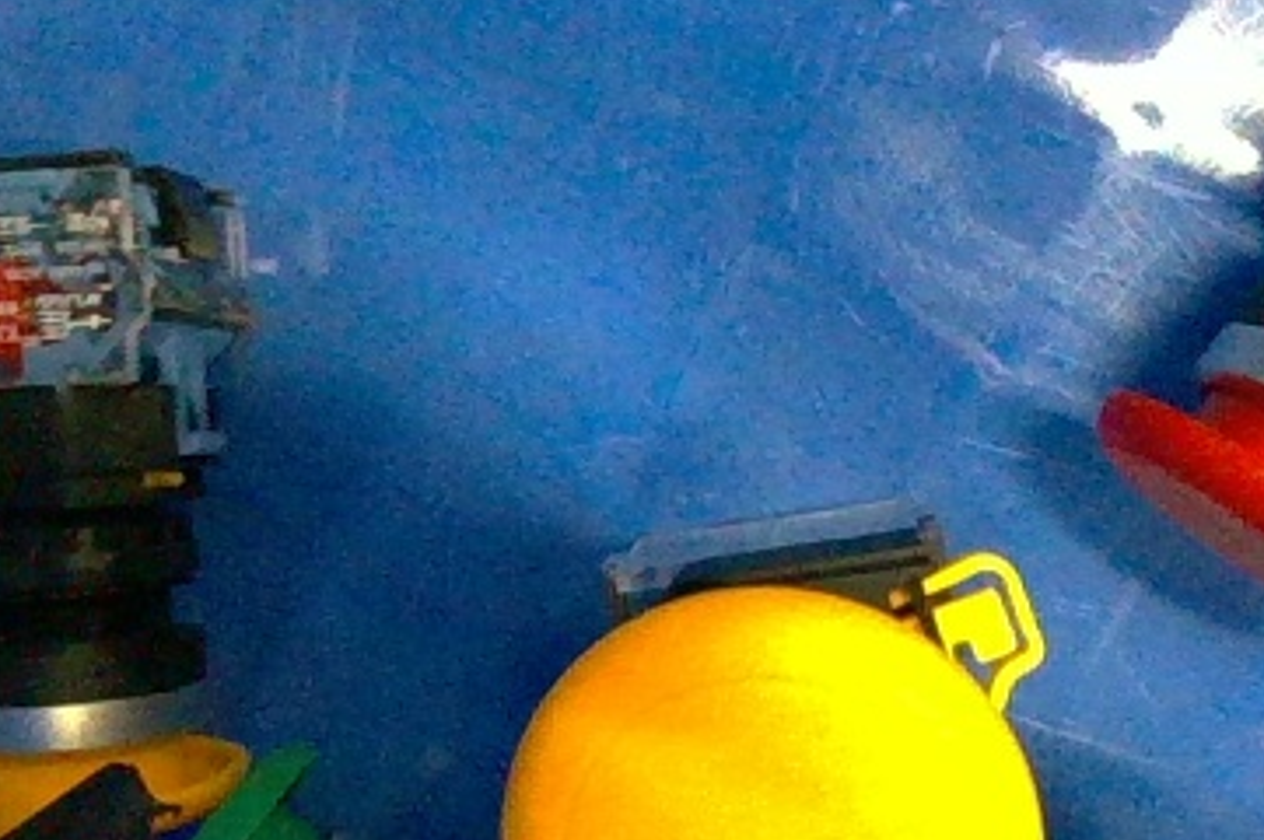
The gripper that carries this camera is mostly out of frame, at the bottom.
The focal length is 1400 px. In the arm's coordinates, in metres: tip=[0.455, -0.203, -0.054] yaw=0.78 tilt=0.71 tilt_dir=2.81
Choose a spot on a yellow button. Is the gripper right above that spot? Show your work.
Yellow button: pixel (775, 817)
Where the gripper would land: (719, 824)
Error right in the image ~ 0.006 m
Error up in the image ~ 0.001 m
Image right, in the arm's axes = (cos(yaw), sin(yaw)) = (cos(0.78), sin(0.78)) = (0.711, 0.703)
Image up, in the arm's axes = (-sin(yaw), cos(yaw)) = (-0.703, 0.711)
Move = error right * image right + error up * image up = 0.006 * (0.711, 0.703) + 0.001 * (-0.703, 0.711) = (0.004, 0.005) m
Goal = tip + move = (0.455, -0.203) + (0.004, 0.005) = (0.459, -0.198) m
Distance to move = sqrt(0.004**2 + 0.005**2) = 0.006 m
Lined up (within 0.02 m)? 0.006 < 0.02, so yes
